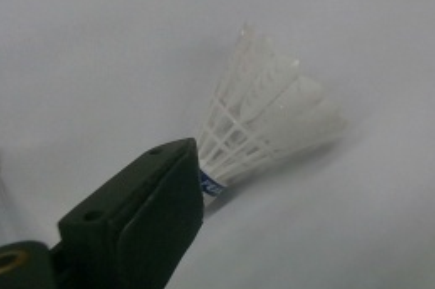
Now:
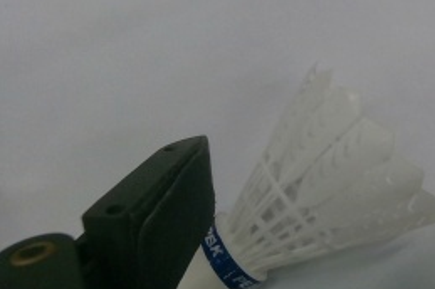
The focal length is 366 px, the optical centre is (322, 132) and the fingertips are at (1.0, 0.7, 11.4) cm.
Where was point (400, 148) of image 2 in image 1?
[326, 91]
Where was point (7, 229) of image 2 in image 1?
[17, 179]
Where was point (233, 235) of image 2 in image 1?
[205, 160]
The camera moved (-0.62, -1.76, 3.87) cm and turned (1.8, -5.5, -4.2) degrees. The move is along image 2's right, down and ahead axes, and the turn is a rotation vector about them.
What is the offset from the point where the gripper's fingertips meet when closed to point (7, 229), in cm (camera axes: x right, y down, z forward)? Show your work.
Match in image 1: (17, 179)
Lens distortion: small
Corrected for the turn = (17, 179) rotated by (-1.8, 5.5, 4.2) degrees = (69, 167)
Shift in x = 69 - 7 = 62 px
Pixels from centre = 69 - 322 = -253 px
Depth = (focal length × move right - pixels from centre × move ahead) / shift = (366 × (-0.62) - (-253) × 3.87) / 62 = (-226.92 - (-979.11)) / 62 = 752.19 / 62 = 12.1 cm
Right of the camera ≈ -10.6 cm
Down from the camera ≈ 3.2 cm
Offset = (right, down, depth) - fingertips = (-10.6, 3.2, 12.1) - (1.0, 0.7, 11.4) = (-11.6, 2.5, 0.7) cm
Between the fingers? no
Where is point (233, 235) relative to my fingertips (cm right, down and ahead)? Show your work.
Match in image 1: (205, 160)
Lens distortion: small
Corrected for the turn = (205, 160) rotated by (-1.8, 5.5, 4.2) degrees = (240, 164)
Shift in y = 164 - 235 = -71 px
Pixels from centre = 164 - 132 = 32 px
Depth = (focal length × move down - pixels from centre × move ahead) / shift = (366 × (-1.76) - 32 × 3.87) / (-71) = (-644.16 - 123.84) / (-71) = -768 / (-71) = 10.8 cm
Right of the camera = (x - centre x) × depth / focal length = (233 - 322) × 10.8 / 366 = -2.6 cm
Down from the camera = (y - centre y) × depth / focal length = (235 - 132) × 10.8 / 366 = 3.0 cm
Offset = (right, down, depth) - fingertips = (-2.6, 3.0, 10.8) - (1.0, 0.7, 11.4) = (-3.6, 2.3, -0.6) cm
Between the fingers? no
